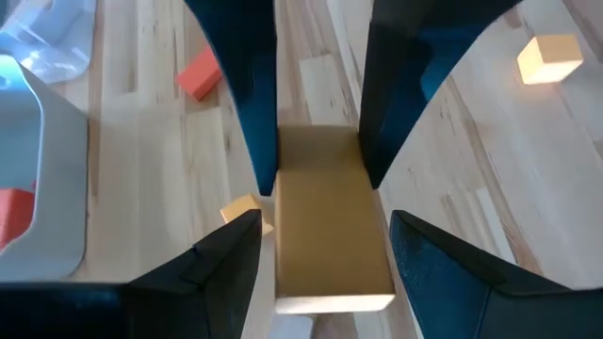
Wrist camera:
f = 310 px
Question: Which of the orange cube at x=17, y=201 or the pale wooden cube at x=549, y=57 would a wiper moving upward from the image's bottom border reach sooner?
Answer: The orange cube

Question: If the arm reached for the image centre instead of the pale wooden cube at x=549, y=57, which way would it need to shift to reach the pale wooden cube at x=549, y=57, left or right?
Answer: Right

Question: If the photo were rotated 360 degrees, which side would the orange cube at x=17, y=201 end up on, right or left?
Answer: Left

Question: From the camera, which is not to the left of the other, the orange cube at x=17, y=201 or the pale wooden cube at x=549, y=57?
Answer: The pale wooden cube

